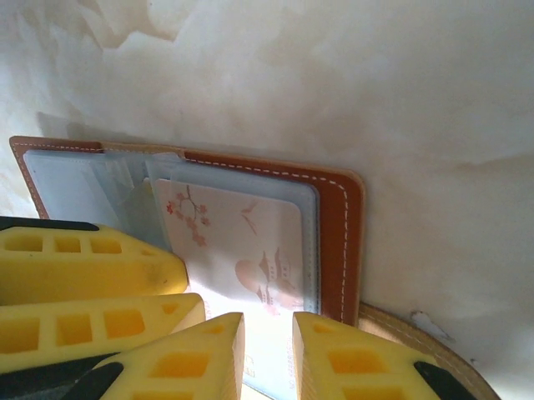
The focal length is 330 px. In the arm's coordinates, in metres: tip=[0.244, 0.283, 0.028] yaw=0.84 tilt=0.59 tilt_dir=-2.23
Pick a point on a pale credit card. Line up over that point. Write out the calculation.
Pale credit card: at (242, 250)
Where the gripper would land: (290, 302)
Error right in the image ≈ -0.017 m
Error up in the image ≈ 0.013 m
Image right, in the arm's axes = (cos(yaw), sin(yaw)) = (cos(0.84), sin(0.84)) = (0.667, 0.745)
Image up, in the arm's axes = (-sin(yaw), cos(yaw)) = (-0.745, 0.667)
Move = error right × image right + error up × image up = -0.017 × (0.667, 0.745) + 0.013 × (-0.745, 0.667) = (-0.021, -0.004) m
New position = tip + move = (0.244, 0.283) + (-0.021, -0.004) = (0.223, 0.279) m
Distance to move = √((-0.021)² + (-0.004)²) = 0.021 m
Lined up before moving (within 0.02 m)? 0.021 ≥ 0.02, so no
